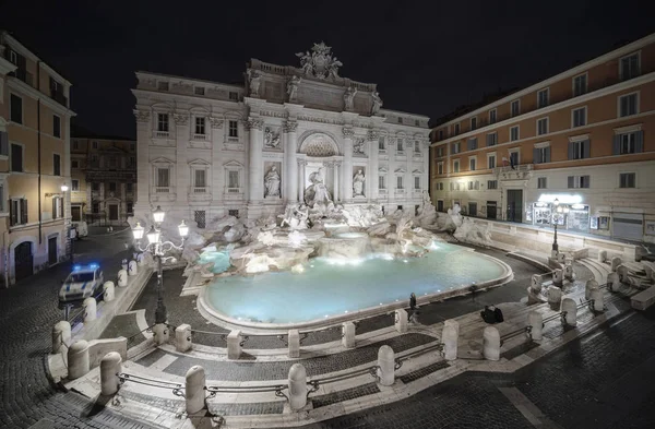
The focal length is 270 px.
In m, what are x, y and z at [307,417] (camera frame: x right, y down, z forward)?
(-0.36, 3.59, 4.75)

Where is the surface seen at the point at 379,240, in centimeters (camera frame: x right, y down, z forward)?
(366, 185, 1895)

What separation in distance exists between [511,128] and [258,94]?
78.6 feet

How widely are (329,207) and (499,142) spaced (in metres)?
19.0

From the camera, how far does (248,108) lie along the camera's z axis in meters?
23.4

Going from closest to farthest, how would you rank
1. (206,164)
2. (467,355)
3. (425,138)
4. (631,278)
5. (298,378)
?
(298,378) → (467,355) → (631,278) → (206,164) → (425,138)

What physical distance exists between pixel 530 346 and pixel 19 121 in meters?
22.7

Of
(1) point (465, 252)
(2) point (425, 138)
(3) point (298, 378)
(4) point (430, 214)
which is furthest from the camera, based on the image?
(2) point (425, 138)

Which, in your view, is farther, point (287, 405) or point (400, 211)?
point (400, 211)

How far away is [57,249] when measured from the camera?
53.0ft

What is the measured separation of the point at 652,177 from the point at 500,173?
10815 mm

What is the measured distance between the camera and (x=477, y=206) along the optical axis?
30281mm

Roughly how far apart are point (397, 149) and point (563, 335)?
26.8 metres

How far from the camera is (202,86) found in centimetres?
2233

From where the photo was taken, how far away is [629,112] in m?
17.6

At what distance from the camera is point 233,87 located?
23.3 meters

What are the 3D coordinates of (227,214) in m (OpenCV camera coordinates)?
(-8.71, 0.00, 23.44)

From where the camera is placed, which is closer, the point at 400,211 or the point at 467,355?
the point at 467,355

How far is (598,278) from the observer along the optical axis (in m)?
11.7

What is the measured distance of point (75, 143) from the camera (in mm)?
35906

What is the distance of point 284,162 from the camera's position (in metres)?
25.0

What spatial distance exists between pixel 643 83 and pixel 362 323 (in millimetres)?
23294

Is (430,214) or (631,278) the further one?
(430,214)
